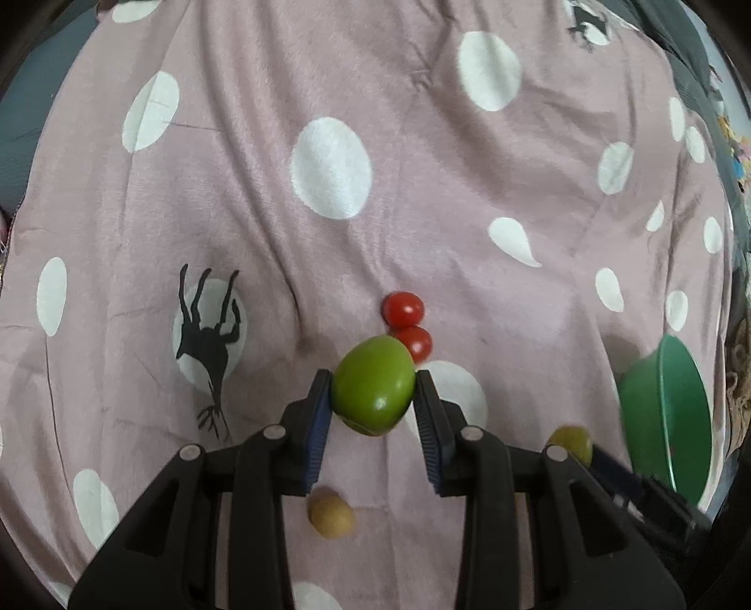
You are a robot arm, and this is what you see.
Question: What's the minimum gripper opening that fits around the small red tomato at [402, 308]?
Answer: Looks like 3.1 cm.

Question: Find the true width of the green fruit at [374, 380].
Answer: Looks like 3.1 cm.

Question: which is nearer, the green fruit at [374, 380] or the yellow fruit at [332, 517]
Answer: It's the green fruit.

